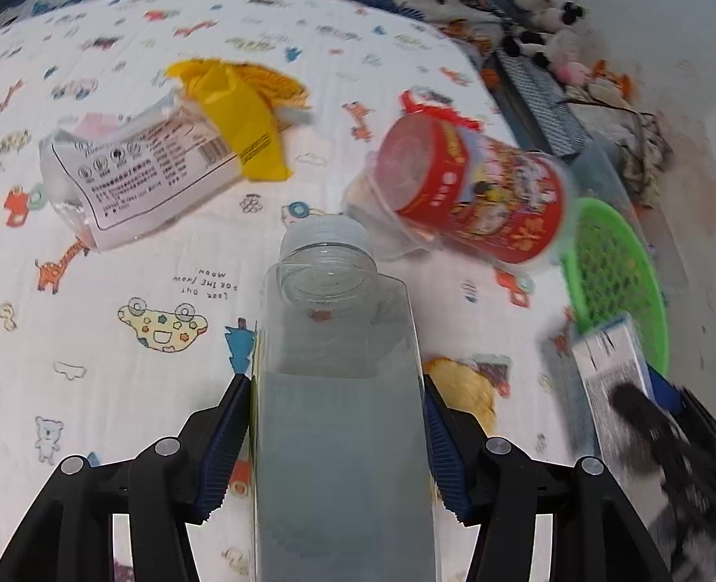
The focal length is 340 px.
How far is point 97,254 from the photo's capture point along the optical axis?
0.508ft

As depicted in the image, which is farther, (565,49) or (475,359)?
(565,49)

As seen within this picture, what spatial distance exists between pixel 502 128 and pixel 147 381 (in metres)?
0.412

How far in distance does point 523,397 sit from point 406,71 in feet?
1.116

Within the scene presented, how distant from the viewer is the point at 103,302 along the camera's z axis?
0.485 ft

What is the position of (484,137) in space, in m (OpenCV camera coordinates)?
(0.070, -0.083, 0.164)

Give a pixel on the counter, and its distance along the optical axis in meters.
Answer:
(109,362), 0.139 meters

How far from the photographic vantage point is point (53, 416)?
116 mm

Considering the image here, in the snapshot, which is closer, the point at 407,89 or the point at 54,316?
the point at 54,316

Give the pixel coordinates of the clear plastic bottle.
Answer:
(342, 417)

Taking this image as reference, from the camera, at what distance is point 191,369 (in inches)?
6.08

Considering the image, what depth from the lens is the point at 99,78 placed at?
195 mm

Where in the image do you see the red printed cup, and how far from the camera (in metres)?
(475, 195), 0.158 metres

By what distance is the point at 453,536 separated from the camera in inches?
6.52

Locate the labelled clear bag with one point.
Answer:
(142, 179)

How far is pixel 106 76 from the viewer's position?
7.76 inches

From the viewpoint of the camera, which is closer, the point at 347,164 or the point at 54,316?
the point at 54,316

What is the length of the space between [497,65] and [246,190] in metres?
1.250

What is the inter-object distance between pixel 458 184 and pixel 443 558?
214 millimetres

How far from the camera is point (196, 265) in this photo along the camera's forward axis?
0.571 feet

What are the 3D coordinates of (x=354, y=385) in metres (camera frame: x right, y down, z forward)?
(-0.001, 0.027, 0.096)

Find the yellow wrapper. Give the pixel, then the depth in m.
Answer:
(248, 123), 0.171 m
